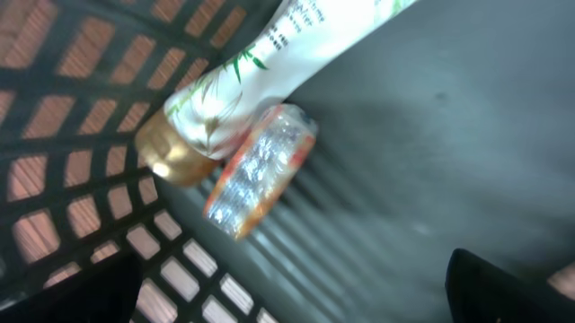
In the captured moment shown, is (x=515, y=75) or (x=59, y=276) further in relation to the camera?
(x=515, y=75)

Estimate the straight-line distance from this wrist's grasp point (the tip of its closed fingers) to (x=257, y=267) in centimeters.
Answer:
13.3

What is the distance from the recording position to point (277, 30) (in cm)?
13.3

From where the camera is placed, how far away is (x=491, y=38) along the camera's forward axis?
0.16 meters

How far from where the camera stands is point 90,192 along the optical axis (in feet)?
0.52

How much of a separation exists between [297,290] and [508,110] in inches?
7.10

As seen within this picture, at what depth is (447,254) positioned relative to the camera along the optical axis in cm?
18.9

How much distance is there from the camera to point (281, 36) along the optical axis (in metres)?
0.13

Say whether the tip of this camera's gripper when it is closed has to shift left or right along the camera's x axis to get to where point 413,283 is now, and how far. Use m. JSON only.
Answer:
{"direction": "right", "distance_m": 0.035}

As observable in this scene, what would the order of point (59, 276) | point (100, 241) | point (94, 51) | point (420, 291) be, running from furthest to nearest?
point (100, 241)
point (59, 276)
point (94, 51)
point (420, 291)

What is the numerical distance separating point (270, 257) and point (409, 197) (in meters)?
0.11

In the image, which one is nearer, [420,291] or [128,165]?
[420,291]

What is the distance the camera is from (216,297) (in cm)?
18.6

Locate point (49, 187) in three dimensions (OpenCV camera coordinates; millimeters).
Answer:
(-116, 12, 140)

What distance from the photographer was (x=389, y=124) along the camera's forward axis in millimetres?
182

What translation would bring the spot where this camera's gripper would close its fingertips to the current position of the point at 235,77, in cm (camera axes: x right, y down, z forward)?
(-2.4, -7.4, 4.4)

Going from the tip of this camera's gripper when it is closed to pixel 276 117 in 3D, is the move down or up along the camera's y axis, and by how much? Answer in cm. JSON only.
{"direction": "up", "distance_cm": 5.6}

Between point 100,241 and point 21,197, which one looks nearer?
point 21,197

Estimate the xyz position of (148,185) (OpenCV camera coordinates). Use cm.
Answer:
(-9.6, 1.6, 19.9)

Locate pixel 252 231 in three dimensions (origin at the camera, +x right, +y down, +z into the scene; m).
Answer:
(-0.027, 0.051, 0.216)

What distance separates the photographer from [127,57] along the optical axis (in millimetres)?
127

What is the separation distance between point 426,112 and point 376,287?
123 millimetres

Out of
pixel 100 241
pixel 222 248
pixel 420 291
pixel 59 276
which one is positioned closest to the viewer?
pixel 420 291

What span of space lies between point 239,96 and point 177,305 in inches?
3.78

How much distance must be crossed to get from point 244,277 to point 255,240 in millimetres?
27

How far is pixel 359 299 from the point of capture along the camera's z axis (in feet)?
0.68

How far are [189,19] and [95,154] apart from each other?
87mm
